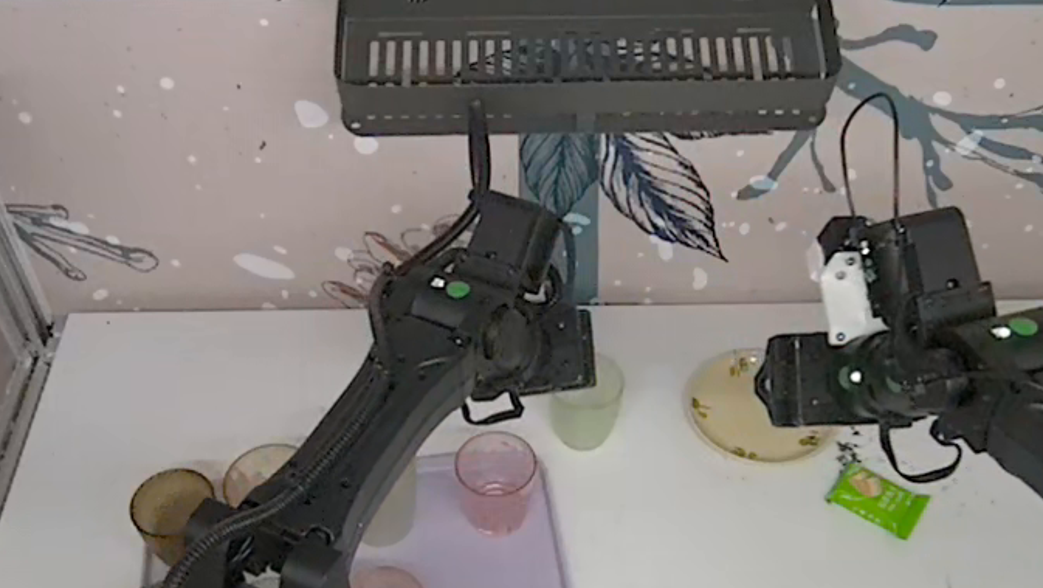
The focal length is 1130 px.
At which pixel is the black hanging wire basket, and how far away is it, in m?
(420, 50), 0.952 m
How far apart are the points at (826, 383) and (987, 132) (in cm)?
47.9
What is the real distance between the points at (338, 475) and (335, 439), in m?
0.027
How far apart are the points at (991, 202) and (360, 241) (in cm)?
66.0
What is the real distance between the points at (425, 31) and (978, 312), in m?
0.521
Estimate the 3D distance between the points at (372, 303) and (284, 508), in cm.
17.1
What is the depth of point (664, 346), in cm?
123.0
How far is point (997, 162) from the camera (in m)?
1.136
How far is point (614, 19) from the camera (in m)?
0.964
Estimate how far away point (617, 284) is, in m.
1.248
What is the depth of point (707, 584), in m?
1.012
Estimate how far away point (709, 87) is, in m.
1.066
